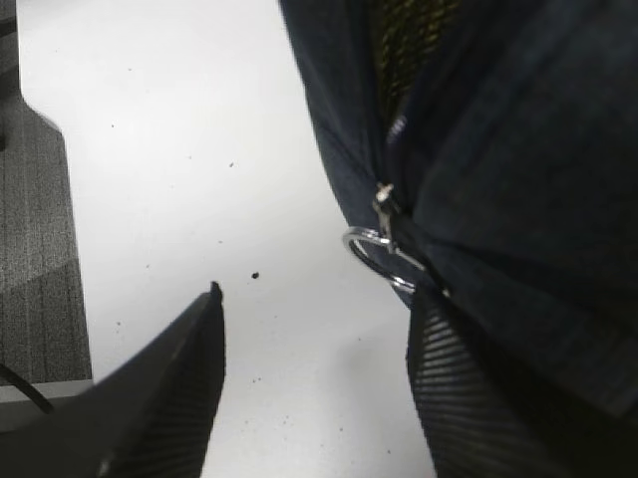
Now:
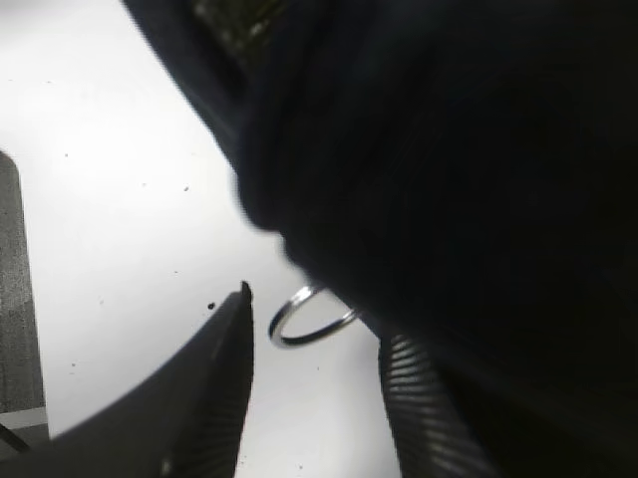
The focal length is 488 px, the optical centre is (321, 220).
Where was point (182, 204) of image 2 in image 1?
[228, 178]
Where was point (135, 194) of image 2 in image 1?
[181, 167]
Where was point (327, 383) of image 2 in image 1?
[367, 353]
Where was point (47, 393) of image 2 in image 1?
[92, 349]
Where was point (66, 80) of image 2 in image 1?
[114, 55]
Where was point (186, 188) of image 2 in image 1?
[232, 164]
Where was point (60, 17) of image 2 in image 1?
out of view
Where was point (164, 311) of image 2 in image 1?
[209, 277]
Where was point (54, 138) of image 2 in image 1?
[101, 110]
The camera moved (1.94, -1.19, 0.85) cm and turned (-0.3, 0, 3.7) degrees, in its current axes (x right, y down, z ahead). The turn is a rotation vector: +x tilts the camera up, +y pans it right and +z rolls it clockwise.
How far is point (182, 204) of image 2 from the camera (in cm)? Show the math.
In image 1: (228, 178)
Lens distortion: small
Corrected for the turn = (228, 178) rotated by (0.3, 0, -3.7) degrees = (225, 182)
Parallax in x = 225 - 182 = 43 px
Pixels from centre = 225 - 321 = -96 px
Depth = (focal length × move right - pixels from centre × move ahead) / parallax = (488 × 1.94 - (-96) × 0.85) / 43 = (946.72 - (-81.6)) / 43 = 1028.32 / 43 = 23.9 cm
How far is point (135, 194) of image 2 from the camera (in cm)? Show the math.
In image 1: (181, 167)
Lens distortion: small
Corrected for the turn = (181, 167) rotated by (0.3, 0, -3.7) degrees = (178, 174)
Parallax in x = 178 - 135 = 43 px
Pixels from centre = 178 - 321 = -143 px
Depth = (focal length × move right - pixels from centre × move ahead) / parallax = (488 × 1.94 - (-143) × 0.85) / 43 = (946.72 - (-121.55)) / 43 = 1068.27 / 43 = 24.8 cm
